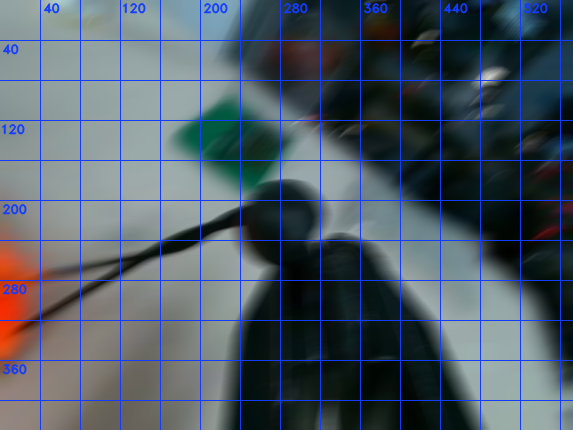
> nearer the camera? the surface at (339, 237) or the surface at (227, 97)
surface at (339, 237)
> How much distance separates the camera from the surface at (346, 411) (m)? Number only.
0.065
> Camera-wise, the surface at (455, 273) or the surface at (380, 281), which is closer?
surface at (380, 281)
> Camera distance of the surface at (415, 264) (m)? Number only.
0.457
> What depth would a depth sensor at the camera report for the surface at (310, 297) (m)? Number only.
0.071
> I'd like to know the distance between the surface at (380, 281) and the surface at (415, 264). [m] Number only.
0.417
